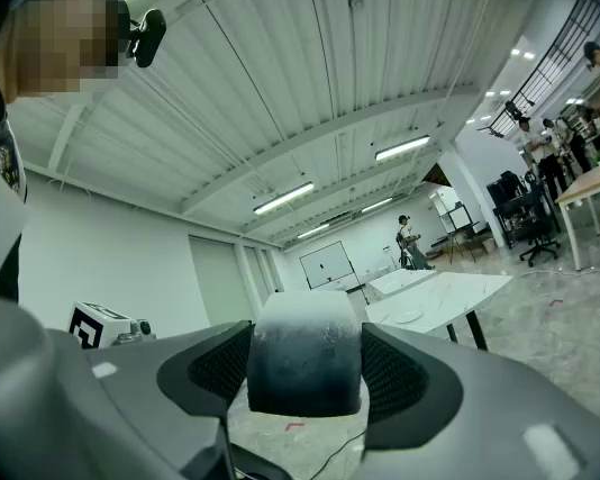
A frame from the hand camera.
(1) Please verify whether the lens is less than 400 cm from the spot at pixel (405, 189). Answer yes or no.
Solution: no
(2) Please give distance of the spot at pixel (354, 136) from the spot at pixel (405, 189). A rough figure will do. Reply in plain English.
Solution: It's about 344 cm.
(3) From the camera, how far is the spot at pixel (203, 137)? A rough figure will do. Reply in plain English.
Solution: I'd say 163 cm.
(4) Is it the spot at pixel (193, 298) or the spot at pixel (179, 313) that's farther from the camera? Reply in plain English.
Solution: My answer is the spot at pixel (193, 298).
